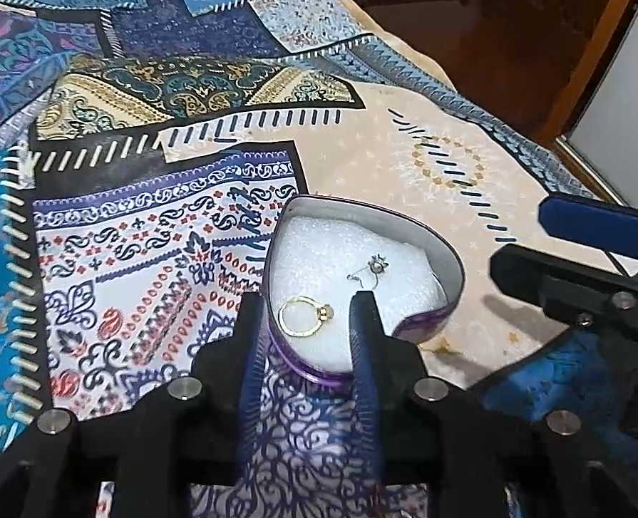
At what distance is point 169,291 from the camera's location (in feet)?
0.691

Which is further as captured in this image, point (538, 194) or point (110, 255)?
point (538, 194)

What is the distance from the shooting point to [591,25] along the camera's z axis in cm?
133.3

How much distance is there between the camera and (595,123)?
3.433 ft

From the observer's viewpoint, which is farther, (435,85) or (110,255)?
(435,85)

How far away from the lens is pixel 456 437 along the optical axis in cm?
7.1

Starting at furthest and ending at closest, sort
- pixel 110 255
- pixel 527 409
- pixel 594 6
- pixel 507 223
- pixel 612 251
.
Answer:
pixel 594 6, pixel 507 223, pixel 110 255, pixel 527 409, pixel 612 251

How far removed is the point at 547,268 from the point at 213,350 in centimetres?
10.3

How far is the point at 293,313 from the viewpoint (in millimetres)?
206

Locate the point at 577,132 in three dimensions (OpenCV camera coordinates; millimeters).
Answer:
(785, -356, 1119)

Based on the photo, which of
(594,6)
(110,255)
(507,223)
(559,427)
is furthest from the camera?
(594,6)

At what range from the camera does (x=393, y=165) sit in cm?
29.3

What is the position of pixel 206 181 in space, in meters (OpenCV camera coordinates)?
(-0.066, -0.045, 0.248)

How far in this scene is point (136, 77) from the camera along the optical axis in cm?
26.8

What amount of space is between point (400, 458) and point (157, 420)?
0.143ft

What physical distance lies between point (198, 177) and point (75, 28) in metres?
0.408

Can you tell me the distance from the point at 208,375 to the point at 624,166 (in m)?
1.312

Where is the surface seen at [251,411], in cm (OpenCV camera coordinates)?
(-1.4, 3.3, 8.9)

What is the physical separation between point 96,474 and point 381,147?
0.282 m

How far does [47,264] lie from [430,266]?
206 mm

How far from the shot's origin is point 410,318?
0.196 metres

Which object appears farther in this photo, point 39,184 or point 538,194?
point 538,194

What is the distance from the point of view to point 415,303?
213mm
